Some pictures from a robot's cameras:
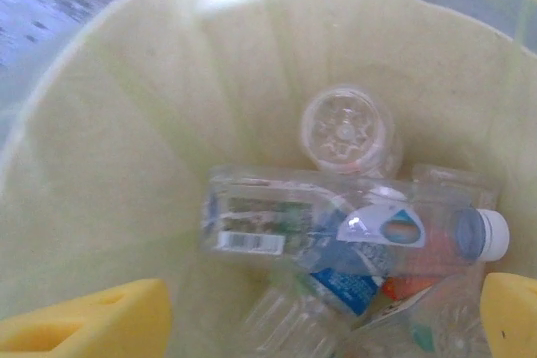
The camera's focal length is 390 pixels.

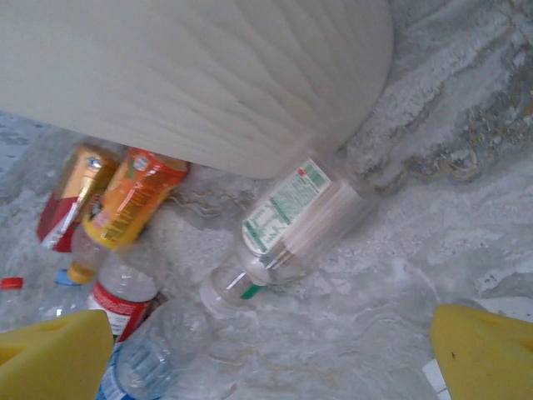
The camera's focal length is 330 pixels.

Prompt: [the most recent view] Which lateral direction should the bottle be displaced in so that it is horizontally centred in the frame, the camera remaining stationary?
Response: right

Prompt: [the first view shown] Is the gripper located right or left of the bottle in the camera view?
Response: left

